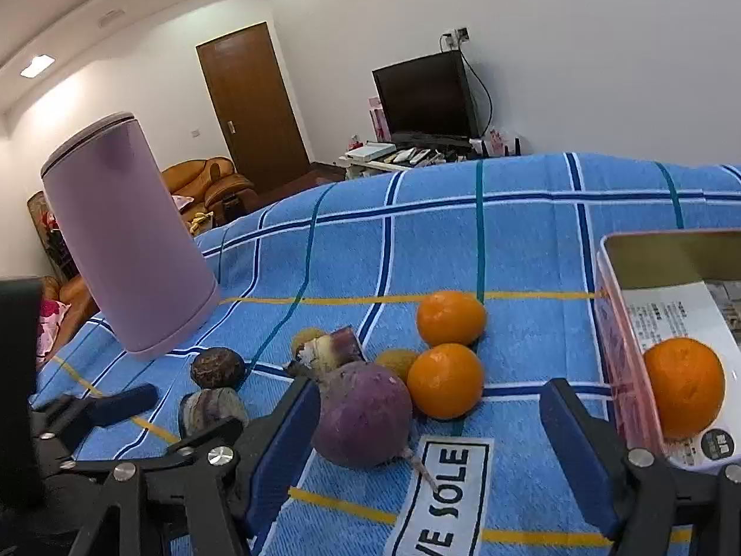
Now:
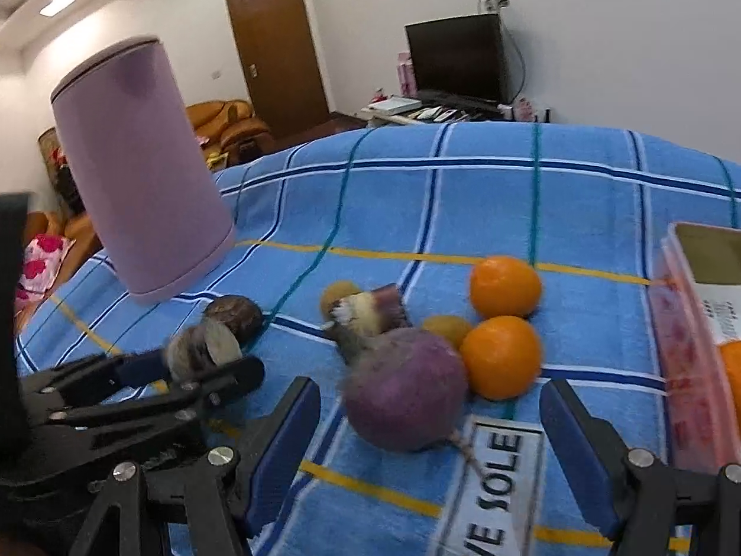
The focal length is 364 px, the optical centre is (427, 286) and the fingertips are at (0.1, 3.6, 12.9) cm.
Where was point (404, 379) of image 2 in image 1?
[349, 406]
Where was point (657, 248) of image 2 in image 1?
[596, 262]
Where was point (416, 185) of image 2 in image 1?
[374, 233]
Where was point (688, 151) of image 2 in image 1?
[627, 162]
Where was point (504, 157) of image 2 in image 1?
[451, 197]
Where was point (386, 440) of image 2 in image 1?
[346, 461]
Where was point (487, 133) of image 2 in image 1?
[435, 177]
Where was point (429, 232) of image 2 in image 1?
[387, 276]
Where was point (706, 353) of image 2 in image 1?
[633, 357]
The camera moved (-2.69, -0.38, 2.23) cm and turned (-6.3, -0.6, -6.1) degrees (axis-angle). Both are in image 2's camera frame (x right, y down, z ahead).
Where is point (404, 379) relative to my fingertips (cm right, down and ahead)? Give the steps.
Same point in image 1: (349, 406)
Lens distortion: small
With the camera's turn undone = (349, 406) rotated by (6.3, 0.6, 6.1) degrees = (345, 354)
Parallax in x = 345 - 404 = -59 px
Pixels from centre = 345 - 427 = -82 px
Depth = (focal length * move right - pixels from centre * move ahead) / parallax = (364 * (-2.69) - (-82) * 2.23) / (-59) = (-979.16 - (-182.86)) / (-59) = -796.3 / (-59) = 13.5 cm
Right of the camera = (x - centre x) * depth / focal length = (404 - 427) * 13.5 / 364 = -0.9 cm
Down from the camera = (y - centre y) * depth / focal length = (379 - 286) * 13.5 / 364 = 3.4 cm
Offset = (right, down, depth) - fingertips = (-0.9, 3.4, 13.5) - (0.1, 3.6, 12.9) = (-1.0, -0.2, 0.6) cm
Between the fingers? maybe
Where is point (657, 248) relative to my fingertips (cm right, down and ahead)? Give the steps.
Same point in image 1: (596, 262)
Lens distortion: too large to triangulate
Estimated depth ≈ 21.3 cm
Right of the camera ≈ 15.8 cm
Down from the camera ≈ -2.7 cm
Offset = (right, down, depth) - fingertips = (15.8, -2.7, 21.3) - (0.1, 3.6, 12.9) = (15.7, -6.3, 8.4) cm
Between the fingers? no
